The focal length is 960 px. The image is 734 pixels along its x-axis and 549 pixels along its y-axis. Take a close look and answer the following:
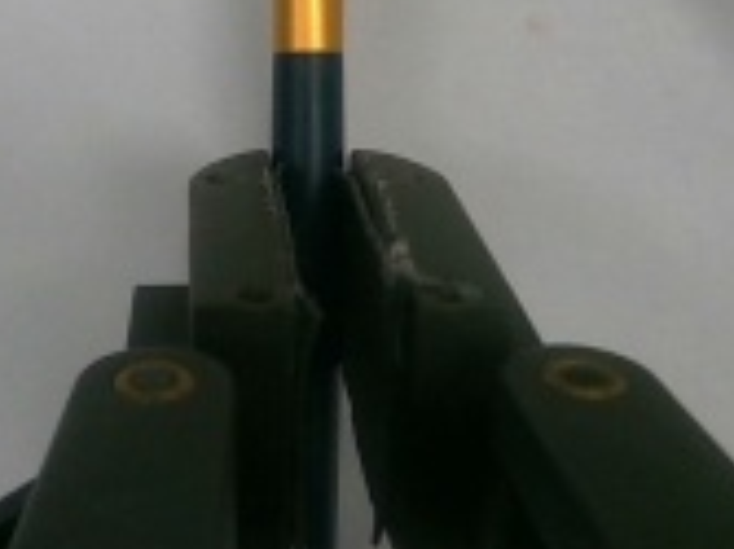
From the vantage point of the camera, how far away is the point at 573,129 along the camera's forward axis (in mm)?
118

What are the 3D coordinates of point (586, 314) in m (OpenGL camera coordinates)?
(0.026, -0.005, -0.119)

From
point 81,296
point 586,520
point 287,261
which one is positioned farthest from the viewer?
point 81,296

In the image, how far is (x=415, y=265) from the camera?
0.272 ft

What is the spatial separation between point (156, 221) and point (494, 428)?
0.053 meters

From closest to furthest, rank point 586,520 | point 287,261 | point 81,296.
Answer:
point 586,520 → point 287,261 → point 81,296

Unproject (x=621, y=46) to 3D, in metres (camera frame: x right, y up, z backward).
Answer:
(0.030, 0.027, -0.118)

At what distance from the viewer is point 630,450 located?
6.9 centimetres

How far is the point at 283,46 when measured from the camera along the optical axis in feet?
0.316

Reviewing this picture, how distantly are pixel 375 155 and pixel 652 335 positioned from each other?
1.66 inches

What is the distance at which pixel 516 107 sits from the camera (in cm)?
11.7

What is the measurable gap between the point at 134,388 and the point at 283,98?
3.9cm

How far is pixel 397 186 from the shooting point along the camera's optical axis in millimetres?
95

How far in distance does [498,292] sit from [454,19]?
4.7cm

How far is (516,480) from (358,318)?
2.5cm

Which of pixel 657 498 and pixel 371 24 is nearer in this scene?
pixel 657 498

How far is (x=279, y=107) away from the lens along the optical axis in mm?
99

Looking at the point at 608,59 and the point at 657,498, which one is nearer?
the point at 657,498

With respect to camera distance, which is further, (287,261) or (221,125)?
(221,125)

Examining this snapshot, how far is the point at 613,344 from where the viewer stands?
11.9 cm

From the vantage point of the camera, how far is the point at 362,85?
0.114m

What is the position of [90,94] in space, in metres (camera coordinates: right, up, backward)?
(-0.033, 0.022, -0.110)

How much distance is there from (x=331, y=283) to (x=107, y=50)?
40 millimetres
